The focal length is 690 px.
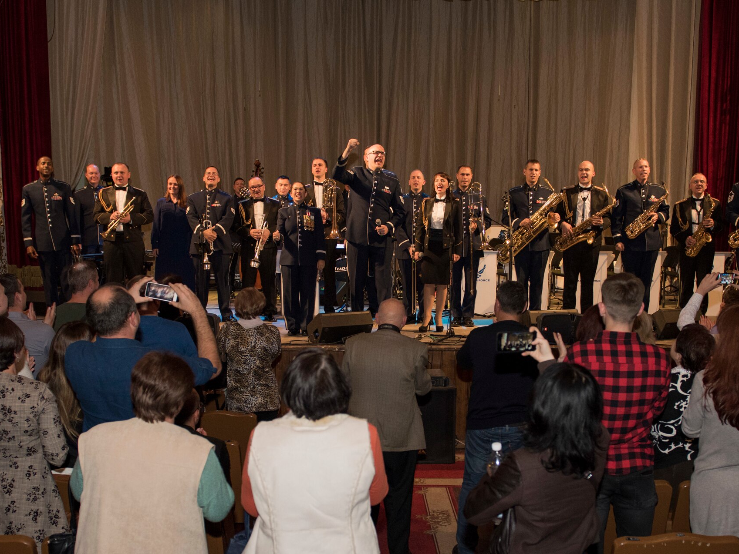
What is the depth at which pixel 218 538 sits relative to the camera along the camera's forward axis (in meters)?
2.92

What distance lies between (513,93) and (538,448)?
984 centimetres

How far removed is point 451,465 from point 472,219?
9.21 feet

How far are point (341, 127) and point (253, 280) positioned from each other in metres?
3.95

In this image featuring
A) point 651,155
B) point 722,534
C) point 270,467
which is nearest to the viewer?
point 270,467

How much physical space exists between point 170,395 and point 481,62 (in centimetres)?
991

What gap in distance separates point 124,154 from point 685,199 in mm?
8074

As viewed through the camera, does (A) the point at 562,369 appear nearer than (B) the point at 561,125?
Yes

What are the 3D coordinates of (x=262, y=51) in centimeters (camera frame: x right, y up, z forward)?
(-167, 355, 1093)

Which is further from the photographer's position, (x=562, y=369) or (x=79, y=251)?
(x=79, y=251)

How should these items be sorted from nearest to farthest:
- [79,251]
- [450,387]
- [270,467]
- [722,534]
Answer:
[270,467] → [722,534] → [450,387] → [79,251]

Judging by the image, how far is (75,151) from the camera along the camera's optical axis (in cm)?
1057

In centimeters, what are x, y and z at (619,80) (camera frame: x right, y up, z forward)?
(394, 310, 1080)

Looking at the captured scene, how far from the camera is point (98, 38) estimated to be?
1037cm

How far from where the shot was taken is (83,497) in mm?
2117

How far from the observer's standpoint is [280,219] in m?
6.98

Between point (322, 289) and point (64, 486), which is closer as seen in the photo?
point (64, 486)

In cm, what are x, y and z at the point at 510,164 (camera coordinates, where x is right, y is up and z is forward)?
(227, 181, 1107)

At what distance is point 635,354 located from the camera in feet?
8.55

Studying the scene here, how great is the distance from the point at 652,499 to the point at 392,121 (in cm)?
902

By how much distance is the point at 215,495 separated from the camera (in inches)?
82.4

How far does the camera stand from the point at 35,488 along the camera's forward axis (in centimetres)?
270

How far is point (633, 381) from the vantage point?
2584 mm
